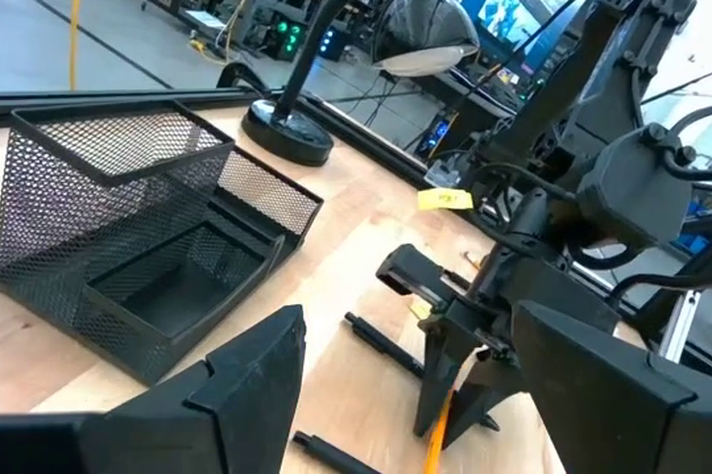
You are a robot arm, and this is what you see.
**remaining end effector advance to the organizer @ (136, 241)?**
0.123 m

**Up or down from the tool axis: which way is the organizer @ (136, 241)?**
down

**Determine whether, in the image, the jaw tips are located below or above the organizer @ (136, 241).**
below

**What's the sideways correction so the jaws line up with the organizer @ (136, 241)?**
0.138 m left

